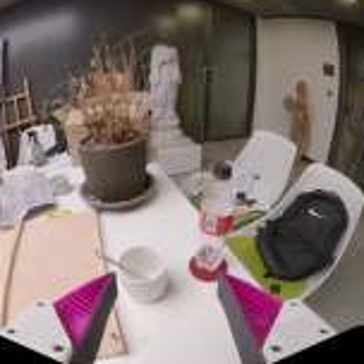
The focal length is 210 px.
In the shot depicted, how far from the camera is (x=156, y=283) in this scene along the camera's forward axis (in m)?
0.330

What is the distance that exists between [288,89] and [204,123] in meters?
1.648

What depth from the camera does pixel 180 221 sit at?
59.6 centimetres

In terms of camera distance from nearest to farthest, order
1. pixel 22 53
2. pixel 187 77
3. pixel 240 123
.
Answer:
pixel 22 53
pixel 187 77
pixel 240 123

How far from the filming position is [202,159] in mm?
3019

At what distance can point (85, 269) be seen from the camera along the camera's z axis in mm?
415

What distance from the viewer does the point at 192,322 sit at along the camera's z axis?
328 millimetres

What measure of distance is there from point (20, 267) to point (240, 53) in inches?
157.89

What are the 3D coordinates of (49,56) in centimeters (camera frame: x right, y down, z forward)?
(-154.0, -156.0, 175.7)

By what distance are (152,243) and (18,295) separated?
0.376m

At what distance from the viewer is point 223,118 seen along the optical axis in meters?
3.595

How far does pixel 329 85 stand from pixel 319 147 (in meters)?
1.059

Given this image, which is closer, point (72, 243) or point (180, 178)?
point (72, 243)

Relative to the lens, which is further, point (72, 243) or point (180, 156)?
point (180, 156)

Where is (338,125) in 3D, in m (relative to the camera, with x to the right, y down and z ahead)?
(2.337, -0.883, 2.335)

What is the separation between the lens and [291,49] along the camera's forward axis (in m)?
2.611

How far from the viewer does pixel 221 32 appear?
277.9 cm
